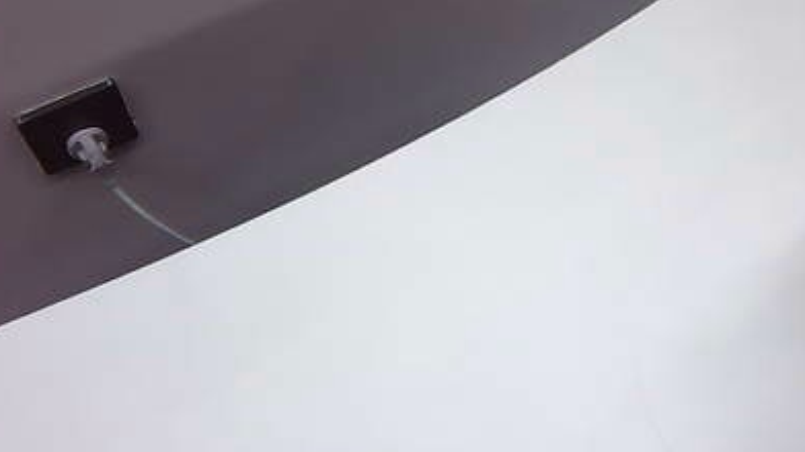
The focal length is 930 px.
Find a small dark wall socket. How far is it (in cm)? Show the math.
Position in the image: (97, 105)
Endpoints: (31, 147), (126, 105)
Span in pixels = √((126 - 31)² + (147 - 105)²) = 104 px
True span ≈ 8.6 cm
Depth = focal length · true span / span in pixels = 930 · 8.6 / 104 = 76.9 cm
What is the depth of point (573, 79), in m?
0.514
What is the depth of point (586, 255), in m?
0.461
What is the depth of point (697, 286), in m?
0.457
